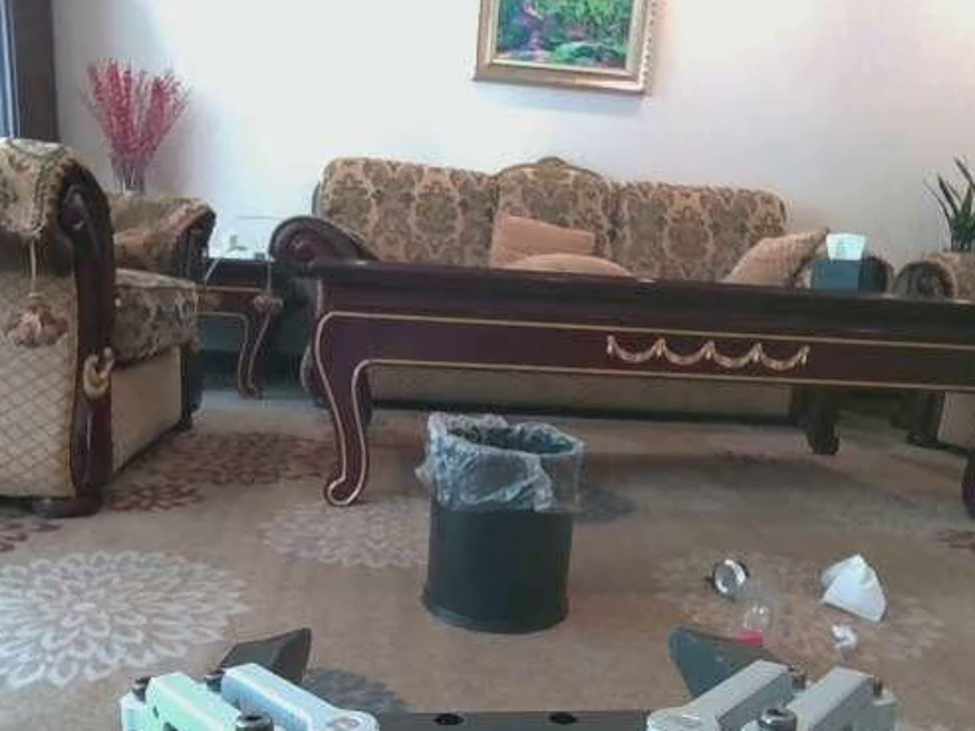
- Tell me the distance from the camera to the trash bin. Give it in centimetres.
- 107.6 cm.
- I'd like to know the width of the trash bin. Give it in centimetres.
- 20.0 cm.
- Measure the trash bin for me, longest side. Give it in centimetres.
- 33.0 cm.
